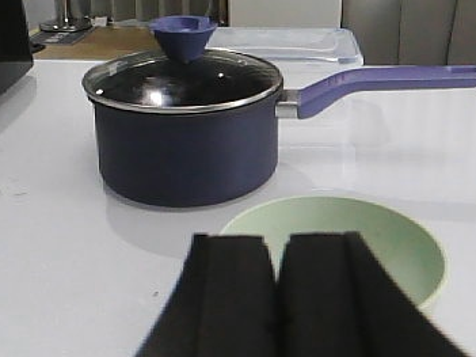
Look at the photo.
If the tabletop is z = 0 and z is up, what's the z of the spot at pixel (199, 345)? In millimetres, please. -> Its height is 215 mm.
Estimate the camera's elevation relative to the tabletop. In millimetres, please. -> It's 273 mm up.
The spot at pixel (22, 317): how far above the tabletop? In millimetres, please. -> Its height is 0 mm.
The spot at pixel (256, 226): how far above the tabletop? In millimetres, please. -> Its height is 48 mm.
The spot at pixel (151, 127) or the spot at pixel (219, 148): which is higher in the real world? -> The spot at pixel (151, 127) is higher.
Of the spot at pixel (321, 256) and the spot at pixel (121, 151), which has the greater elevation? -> It's the spot at pixel (321, 256).
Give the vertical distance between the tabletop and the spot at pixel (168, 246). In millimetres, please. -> Its height is 0 mm.
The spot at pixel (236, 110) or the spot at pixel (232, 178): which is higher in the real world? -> It's the spot at pixel (236, 110).
